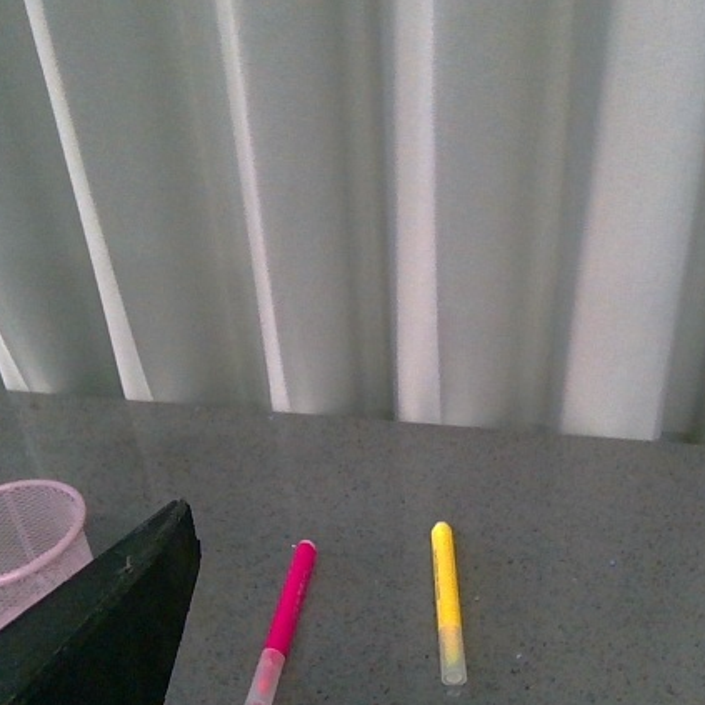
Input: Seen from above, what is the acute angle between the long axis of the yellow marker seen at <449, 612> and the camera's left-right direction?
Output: 87°
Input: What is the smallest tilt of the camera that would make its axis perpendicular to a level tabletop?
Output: 63°
